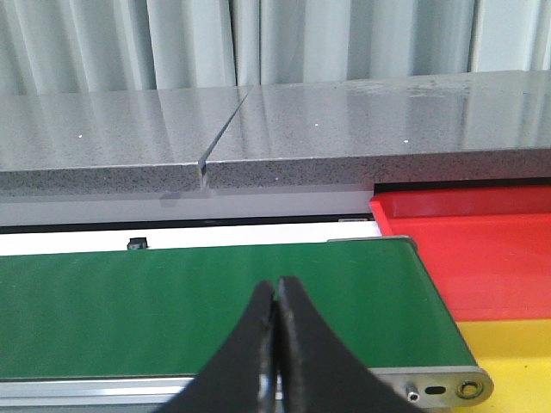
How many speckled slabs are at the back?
There are two speckled slabs.
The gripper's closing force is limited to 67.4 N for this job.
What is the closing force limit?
The closing force limit is 67.4 N.
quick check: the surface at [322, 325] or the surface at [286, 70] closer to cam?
the surface at [322, 325]
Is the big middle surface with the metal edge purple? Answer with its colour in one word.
Green
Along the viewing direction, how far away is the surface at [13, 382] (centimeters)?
26.2 centimeters
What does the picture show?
A flat green surface with a metal front edge sits beside red and yellow areas, with speckled grey slabs and a pleated pale backdrop behind, and a dark blurry shape in front.
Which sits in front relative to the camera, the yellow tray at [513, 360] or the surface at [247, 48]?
the yellow tray at [513, 360]
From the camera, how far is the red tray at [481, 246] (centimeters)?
48.7 centimeters
